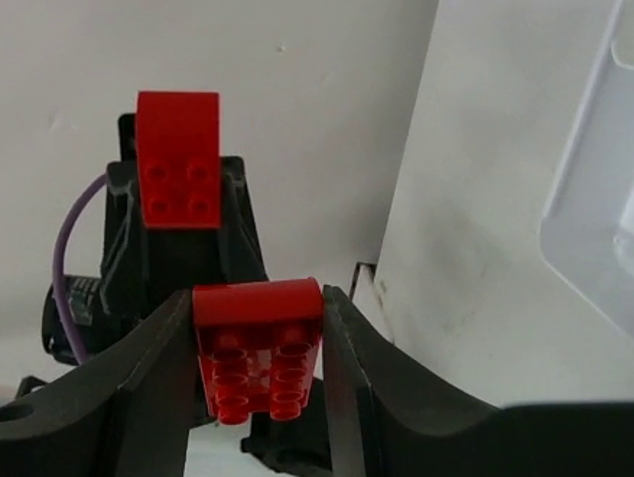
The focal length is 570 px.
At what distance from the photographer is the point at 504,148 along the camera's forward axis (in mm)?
440

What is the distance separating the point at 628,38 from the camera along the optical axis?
25.4cm

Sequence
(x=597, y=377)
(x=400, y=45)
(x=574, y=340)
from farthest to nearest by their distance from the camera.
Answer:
1. (x=400, y=45)
2. (x=574, y=340)
3. (x=597, y=377)

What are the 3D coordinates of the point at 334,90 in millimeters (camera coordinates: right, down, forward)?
(21, -187, 719)

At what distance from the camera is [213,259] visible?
0.295 metres

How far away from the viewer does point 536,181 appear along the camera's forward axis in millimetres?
389

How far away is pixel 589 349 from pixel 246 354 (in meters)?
0.239

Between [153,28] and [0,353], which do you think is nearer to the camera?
[153,28]

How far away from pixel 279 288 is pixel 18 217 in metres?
0.705

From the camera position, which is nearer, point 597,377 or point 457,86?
point 597,377

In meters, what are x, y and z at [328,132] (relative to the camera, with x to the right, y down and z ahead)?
(0.014, -0.138, 0.740)

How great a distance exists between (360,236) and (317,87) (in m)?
0.216

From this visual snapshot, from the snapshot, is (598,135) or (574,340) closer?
(598,135)

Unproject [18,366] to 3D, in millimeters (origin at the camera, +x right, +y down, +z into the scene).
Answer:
(-440, 188, 814)

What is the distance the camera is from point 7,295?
0.769 metres

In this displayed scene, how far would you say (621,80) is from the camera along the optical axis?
0.264 m

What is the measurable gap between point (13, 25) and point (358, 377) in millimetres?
712

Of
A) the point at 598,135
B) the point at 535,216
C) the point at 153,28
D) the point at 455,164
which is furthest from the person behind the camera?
the point at 153,28

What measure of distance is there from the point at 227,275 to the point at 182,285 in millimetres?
28

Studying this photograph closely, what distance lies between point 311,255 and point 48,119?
388 mm

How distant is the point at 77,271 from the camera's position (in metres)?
0.764

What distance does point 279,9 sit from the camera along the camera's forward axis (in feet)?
2.208

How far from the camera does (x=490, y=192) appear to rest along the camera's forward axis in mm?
455
